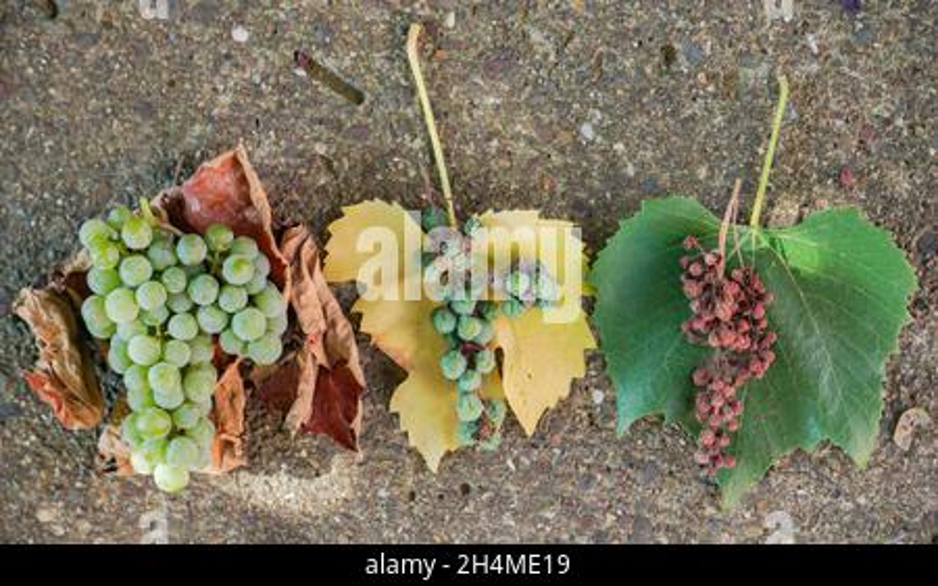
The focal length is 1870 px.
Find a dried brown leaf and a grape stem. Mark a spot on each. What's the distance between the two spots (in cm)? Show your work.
Dried brown leaf: pixel (61, 359), depth ≈ 90.1 cm
Grape stem: pixel (430, 117), depth ≈ 92.0 cm
Gap across the image ≈ 21.3 cm
Depth gap = 92.0 − 90.1 = 1.9 cm
Total distance = √(gap across the image² + depth gap²) = √(21.3² + 1.9²) = 21.4 cm
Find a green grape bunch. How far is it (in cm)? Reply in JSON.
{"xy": [176, 328], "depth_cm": 85.7}
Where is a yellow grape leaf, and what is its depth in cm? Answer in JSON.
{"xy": [426, 347], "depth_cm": 92.4}
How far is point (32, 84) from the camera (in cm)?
91.7
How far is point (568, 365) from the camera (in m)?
0.927
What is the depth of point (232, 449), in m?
0.930
